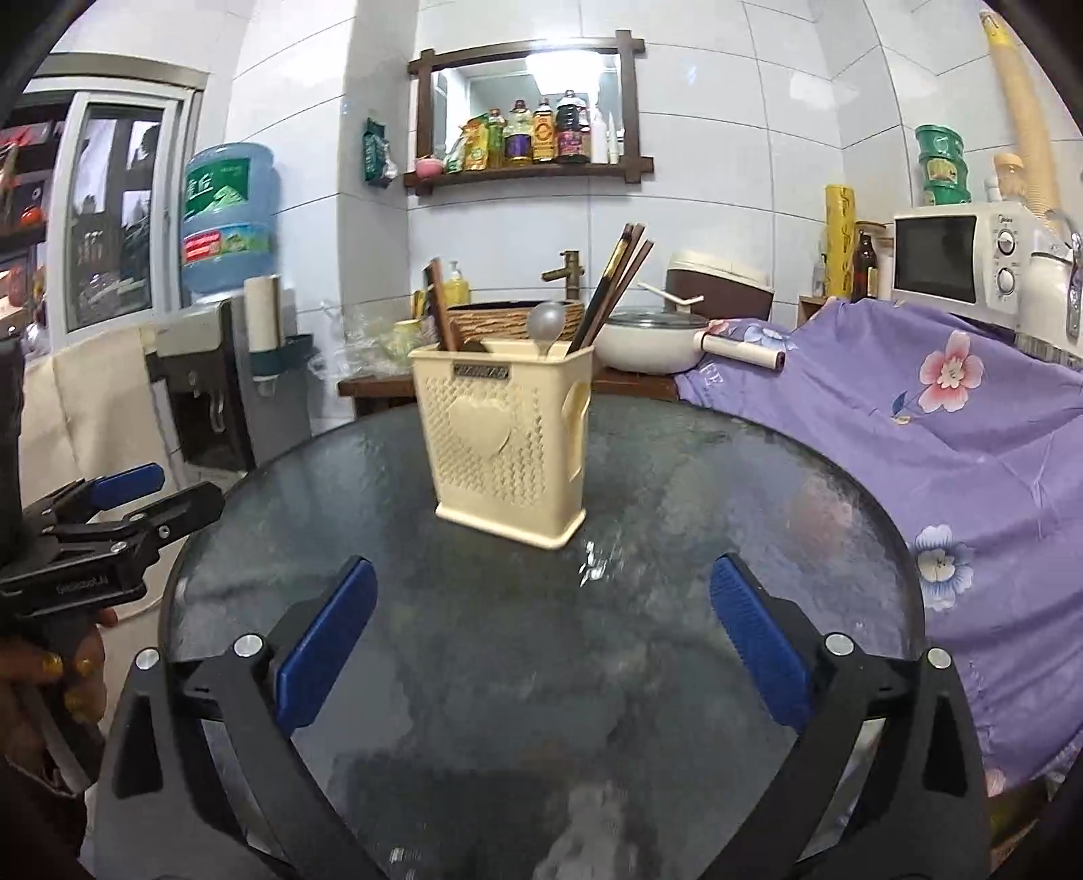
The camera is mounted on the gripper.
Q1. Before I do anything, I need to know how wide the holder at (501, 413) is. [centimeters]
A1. 14

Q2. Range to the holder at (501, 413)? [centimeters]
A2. 31

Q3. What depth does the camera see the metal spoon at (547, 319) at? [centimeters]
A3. 35

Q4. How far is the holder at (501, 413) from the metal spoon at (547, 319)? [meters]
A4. 0.10

